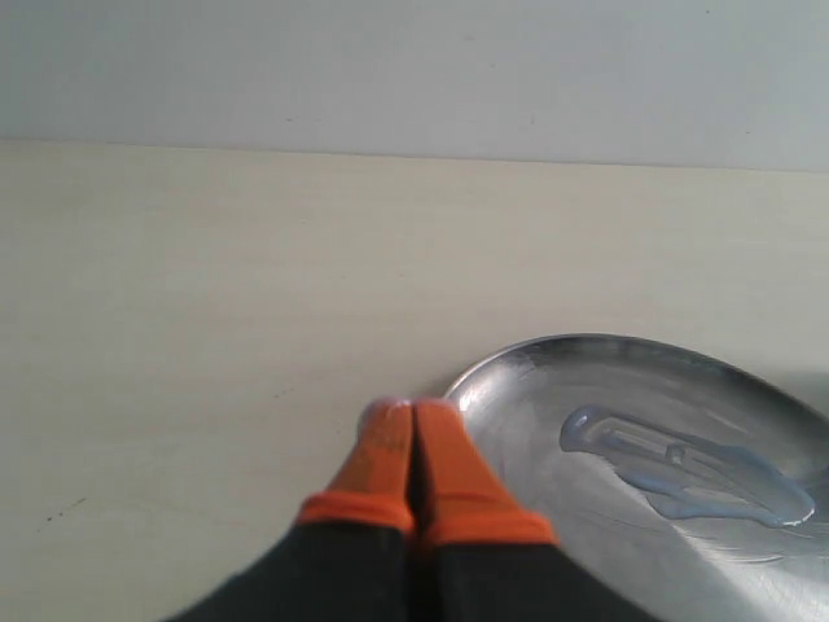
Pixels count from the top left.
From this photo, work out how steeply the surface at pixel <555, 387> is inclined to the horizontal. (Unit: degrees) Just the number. 11
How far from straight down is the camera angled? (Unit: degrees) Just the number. 53
